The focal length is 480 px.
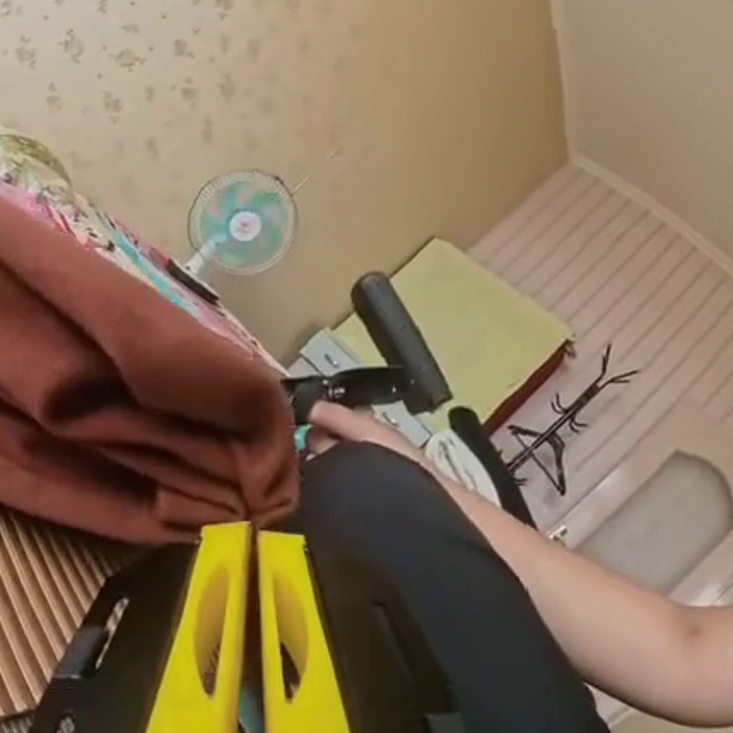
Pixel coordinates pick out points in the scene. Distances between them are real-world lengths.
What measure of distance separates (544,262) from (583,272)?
279 millimetres

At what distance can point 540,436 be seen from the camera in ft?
9.57

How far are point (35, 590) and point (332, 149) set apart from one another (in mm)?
2399

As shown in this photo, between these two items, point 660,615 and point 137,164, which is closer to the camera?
point 660,615

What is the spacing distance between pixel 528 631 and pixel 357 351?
8.641 ft

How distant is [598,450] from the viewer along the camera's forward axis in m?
2.90

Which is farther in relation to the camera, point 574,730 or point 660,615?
point 660,615

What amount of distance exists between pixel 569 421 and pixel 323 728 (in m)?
3.19

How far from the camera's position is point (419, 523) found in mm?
286

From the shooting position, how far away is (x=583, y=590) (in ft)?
1.05

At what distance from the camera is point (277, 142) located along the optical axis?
2.07 meters

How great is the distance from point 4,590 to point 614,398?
10.925 ft

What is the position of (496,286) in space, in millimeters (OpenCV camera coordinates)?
(768, -498, 2931)

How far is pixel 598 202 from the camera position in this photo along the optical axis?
11.540 ft

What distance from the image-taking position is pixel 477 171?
3.08 metres

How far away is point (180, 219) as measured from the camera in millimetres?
1949

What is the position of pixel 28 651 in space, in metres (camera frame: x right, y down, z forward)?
(-0.130, 0.103, 0.131)

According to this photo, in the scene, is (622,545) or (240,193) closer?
(240,193)

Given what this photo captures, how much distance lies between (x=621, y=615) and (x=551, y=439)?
2799 millimetres

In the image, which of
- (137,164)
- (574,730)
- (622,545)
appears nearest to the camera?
(574,730)

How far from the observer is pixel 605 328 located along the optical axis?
3164mm

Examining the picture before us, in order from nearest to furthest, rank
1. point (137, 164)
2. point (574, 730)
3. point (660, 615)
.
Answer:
point (574, 730) < point (660, 615) < point (137, 164)

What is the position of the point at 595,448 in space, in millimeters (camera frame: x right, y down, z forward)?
(1447, 419, 2908)
